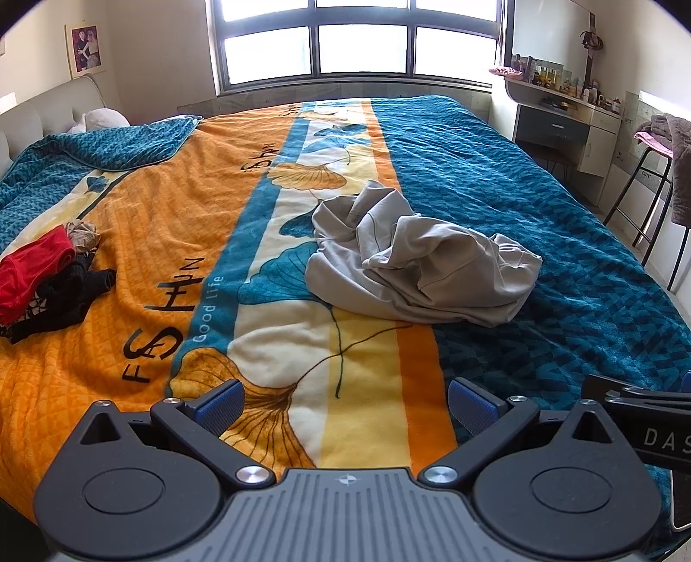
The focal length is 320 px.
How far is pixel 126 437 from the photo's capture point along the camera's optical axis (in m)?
0.062

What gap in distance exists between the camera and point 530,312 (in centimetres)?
37.8

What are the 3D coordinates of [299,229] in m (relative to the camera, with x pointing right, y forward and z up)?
(-0.084, 0.524, 0.125)

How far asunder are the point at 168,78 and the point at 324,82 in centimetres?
113.0

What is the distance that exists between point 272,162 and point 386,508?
2.865ft

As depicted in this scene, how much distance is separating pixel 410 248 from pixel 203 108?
223.4 centimetres

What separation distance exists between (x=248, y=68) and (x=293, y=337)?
2242 mm

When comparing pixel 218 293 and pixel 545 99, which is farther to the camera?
pixel 545 99

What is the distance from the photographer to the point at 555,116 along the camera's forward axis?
144.8 cm

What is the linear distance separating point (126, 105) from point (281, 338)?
2.545 m

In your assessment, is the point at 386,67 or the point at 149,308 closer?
the point at 149,308

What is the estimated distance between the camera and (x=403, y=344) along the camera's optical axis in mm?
350

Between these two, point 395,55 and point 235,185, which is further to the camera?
point 395,55

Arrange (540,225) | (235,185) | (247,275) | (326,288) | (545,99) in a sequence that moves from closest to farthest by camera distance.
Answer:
(326,288) < (247,275) < (540,225) < (235,185) < (545,99)

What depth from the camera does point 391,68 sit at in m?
1.766

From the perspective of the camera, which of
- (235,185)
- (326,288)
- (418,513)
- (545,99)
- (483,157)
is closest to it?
(418,513)

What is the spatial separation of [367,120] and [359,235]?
85.3cm

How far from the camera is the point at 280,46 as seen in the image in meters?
1.623

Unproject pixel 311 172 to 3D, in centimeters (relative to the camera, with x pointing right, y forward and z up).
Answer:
(-8.7, 69.1, 30.1)

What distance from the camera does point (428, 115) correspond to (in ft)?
3.659

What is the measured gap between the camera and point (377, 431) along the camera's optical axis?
28.1cm

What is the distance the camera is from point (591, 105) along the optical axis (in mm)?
1367

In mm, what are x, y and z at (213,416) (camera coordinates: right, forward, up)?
(-52, 111, -43)
